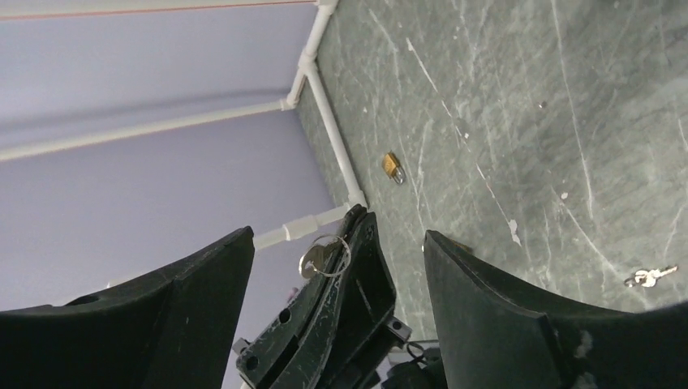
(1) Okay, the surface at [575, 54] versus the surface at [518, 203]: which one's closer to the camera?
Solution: The surface at [575, 54]
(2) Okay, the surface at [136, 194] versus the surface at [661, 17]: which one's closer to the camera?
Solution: The surface at [661, 17]
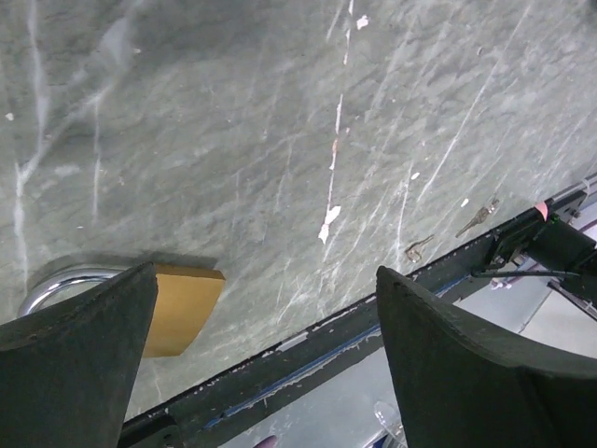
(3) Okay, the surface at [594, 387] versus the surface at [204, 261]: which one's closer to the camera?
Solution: The surface at [594, 387]
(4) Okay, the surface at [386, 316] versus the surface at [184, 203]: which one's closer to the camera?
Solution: The surface at [386, 316]
